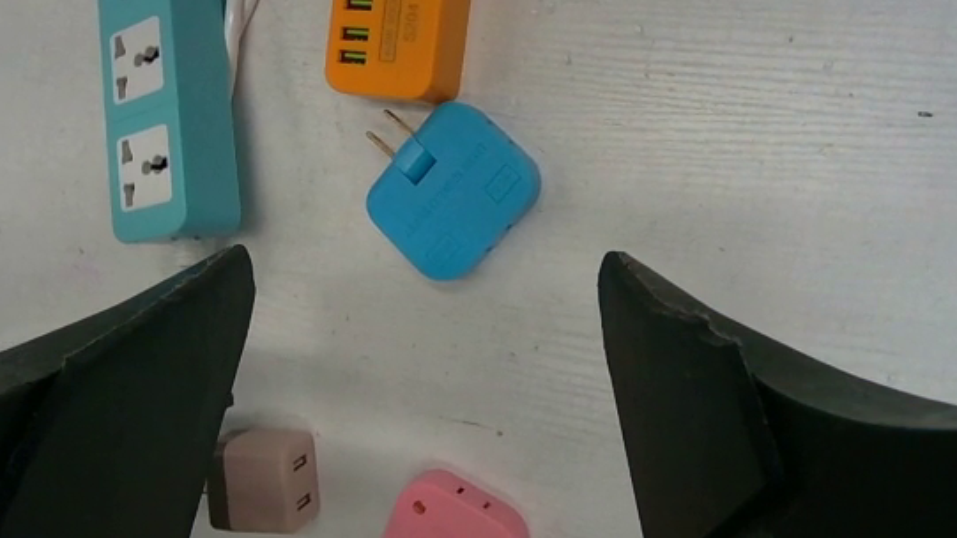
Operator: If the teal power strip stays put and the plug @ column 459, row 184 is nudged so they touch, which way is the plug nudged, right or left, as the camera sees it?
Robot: left
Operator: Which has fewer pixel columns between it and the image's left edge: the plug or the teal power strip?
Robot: the teal power strip
